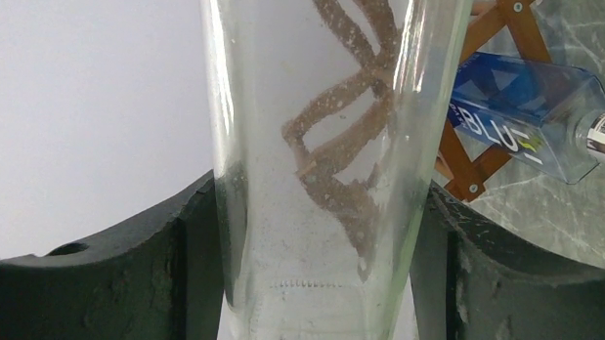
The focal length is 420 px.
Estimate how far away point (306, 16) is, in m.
0.08
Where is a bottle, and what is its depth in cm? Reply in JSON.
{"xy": [528, 106], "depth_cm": 29.2}
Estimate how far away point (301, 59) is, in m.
0.08
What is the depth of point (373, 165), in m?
0.10
